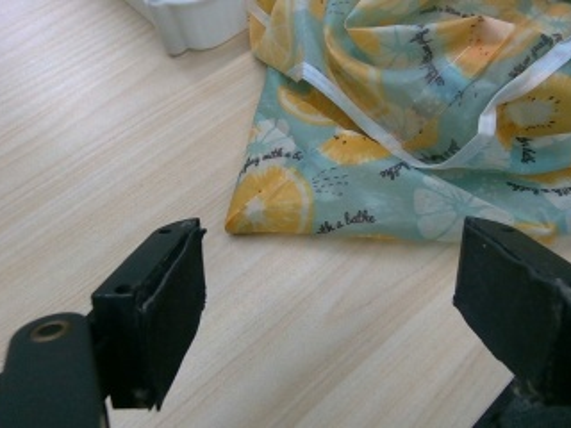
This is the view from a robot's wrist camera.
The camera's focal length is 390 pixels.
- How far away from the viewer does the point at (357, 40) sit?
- About 168mm.
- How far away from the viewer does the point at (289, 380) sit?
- About 157mm.
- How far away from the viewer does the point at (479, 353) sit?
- About 156mm.
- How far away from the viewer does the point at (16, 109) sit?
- About 241mm.
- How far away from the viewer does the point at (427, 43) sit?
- About 158mm.
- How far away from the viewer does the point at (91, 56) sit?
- About 261mm.
